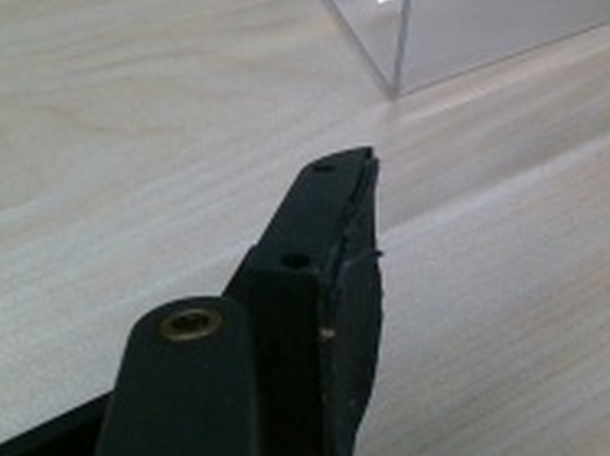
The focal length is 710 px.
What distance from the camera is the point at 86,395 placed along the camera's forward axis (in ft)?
0.495

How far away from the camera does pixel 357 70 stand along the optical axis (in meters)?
0.189

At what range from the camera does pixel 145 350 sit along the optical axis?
0.074 meters

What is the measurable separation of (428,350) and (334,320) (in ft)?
0.255

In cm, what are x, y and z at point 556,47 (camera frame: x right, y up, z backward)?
(7.1, 5.2, -19.1)

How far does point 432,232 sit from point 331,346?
3.58 inches

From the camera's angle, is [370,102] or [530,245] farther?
[370,102]

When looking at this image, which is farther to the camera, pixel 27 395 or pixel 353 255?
pixel 27 395

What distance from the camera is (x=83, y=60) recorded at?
192mm

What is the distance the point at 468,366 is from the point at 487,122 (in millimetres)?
66

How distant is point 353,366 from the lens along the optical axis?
0.290 feet

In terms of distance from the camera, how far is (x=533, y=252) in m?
0.161

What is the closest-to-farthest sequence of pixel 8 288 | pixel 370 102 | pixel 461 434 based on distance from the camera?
pixel 461 434 < pixel 8 288 < pixel 370 102

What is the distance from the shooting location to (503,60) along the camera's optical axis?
189 mm

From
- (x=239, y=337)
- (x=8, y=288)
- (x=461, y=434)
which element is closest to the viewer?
(x=239, y=337)

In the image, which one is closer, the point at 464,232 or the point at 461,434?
the point at 461,434

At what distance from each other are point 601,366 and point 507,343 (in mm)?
21

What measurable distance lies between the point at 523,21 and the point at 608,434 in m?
0.103

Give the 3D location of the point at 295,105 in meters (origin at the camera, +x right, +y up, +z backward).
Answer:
(-0.002, 0.031, -0.184)

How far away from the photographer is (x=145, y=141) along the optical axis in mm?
179

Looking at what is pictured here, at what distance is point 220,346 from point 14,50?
0.487ft

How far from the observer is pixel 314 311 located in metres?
0.077

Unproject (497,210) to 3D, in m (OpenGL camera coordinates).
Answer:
(0.047, 0.004, -0.167)
